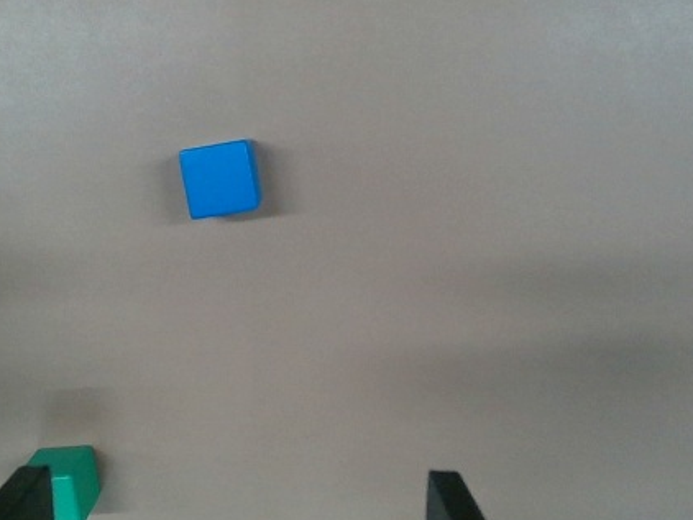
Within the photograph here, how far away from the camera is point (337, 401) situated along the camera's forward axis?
1.753 feet

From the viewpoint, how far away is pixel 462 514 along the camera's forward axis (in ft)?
0.419

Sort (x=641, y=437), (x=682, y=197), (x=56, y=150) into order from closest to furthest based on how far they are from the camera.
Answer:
(x=56, y=150)
(x=682, y=197)
(x=641, y=437)

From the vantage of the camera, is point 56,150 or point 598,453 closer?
point 56,150

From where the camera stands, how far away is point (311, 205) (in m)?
0.498

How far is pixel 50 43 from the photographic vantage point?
46.0cm

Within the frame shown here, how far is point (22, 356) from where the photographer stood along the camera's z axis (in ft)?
1.678

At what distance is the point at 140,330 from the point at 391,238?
21.8 centimetres

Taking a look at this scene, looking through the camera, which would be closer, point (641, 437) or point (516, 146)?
point (516, 146)

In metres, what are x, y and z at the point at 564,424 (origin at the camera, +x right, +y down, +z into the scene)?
(0.181, 0.137, 0.549)

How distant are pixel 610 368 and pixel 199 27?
424 millimetres

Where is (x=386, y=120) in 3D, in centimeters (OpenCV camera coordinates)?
(3.0, -10.6, 48.8)

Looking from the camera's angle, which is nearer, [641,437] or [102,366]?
[102,366]

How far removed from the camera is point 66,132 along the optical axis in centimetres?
47.4

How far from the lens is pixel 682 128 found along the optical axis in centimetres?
50.2

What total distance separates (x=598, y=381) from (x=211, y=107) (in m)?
0.384

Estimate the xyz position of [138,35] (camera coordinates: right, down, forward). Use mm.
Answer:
(-156, -169, 463)

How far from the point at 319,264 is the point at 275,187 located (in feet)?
0.232

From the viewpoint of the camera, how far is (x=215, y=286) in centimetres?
50.8

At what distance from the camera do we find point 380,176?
1.628ft

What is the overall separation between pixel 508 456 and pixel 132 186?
38.5 cm

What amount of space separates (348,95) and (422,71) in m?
0.058

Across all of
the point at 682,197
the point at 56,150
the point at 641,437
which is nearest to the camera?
the point at 56,150
